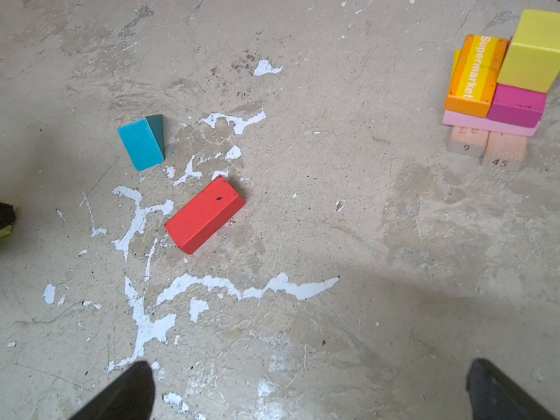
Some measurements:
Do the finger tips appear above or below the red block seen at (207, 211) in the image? The finger tips appear below the red block seen at (207, 211) in the image.
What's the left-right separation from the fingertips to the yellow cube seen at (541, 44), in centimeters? 13.5 cm to the right, roughly.
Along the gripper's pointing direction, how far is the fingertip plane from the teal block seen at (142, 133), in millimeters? Looks like 229 mm.
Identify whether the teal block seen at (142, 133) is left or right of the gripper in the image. Left, I think.
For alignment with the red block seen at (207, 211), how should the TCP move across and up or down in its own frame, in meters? You'd move 0.077 m to the left and 0.034 m down.
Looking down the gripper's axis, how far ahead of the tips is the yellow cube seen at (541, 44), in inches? 5.3 in from the fingertips.
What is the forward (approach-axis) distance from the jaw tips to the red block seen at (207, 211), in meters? 0.160 m from the fingertips.
